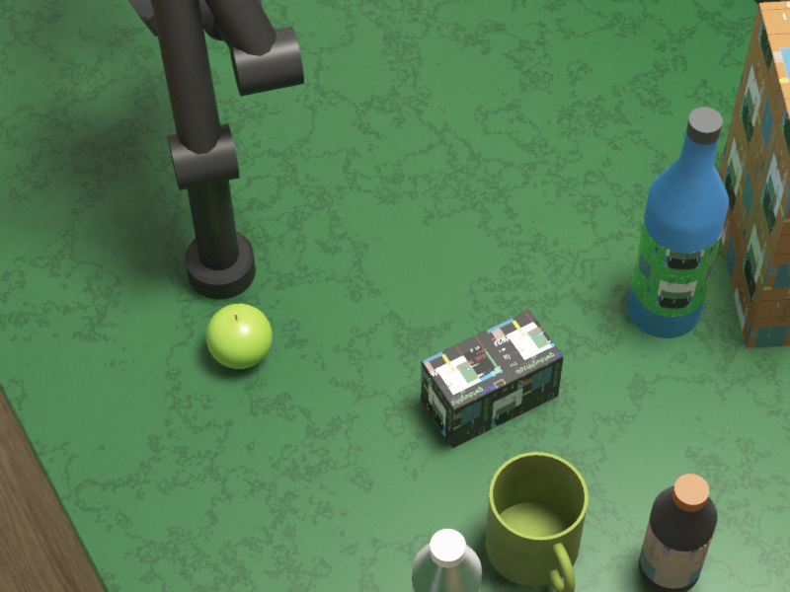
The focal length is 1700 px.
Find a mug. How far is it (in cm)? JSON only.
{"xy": [536, 510], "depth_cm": 163.1}
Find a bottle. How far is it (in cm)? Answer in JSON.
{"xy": [677, 536], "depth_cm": 149.4}
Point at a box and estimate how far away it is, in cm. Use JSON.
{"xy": [491, 378], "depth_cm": 163.1}
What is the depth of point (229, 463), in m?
1.67
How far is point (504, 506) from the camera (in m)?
1.62
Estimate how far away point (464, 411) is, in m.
1.63
